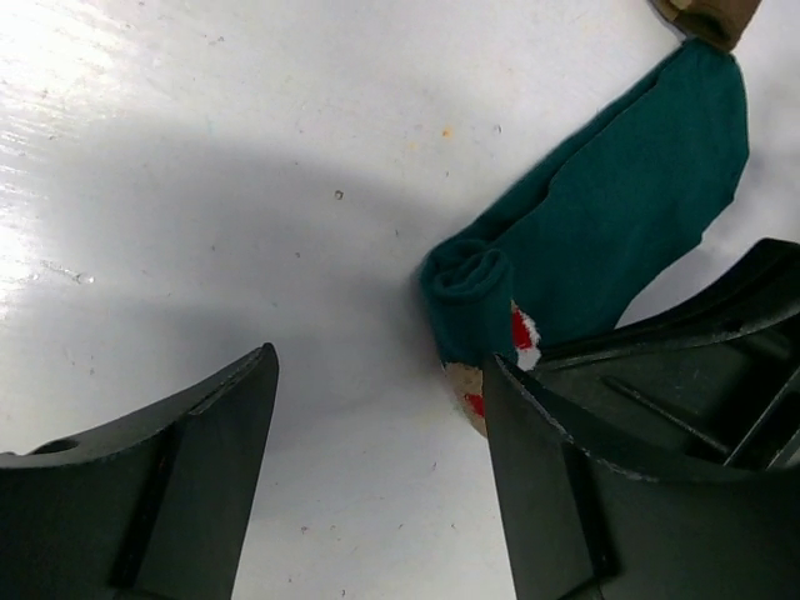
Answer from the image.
1. how far is the sock at (623, 199) in front of gripper along the direction its pointing
86 millimeters
2. How should I move, left or right, to get my gripper in line with the sock at (623, 199)?
Right
